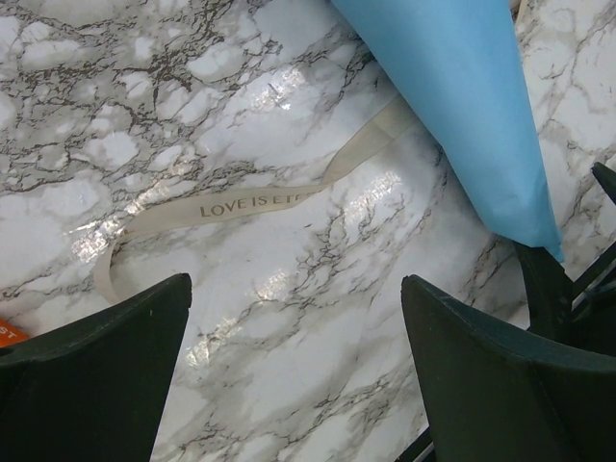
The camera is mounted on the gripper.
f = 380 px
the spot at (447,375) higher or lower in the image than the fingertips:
lower
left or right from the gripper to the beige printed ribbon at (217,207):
left
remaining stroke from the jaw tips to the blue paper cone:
6.0 in
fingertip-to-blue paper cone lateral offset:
3.6 in to the right
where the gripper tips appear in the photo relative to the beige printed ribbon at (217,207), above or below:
below
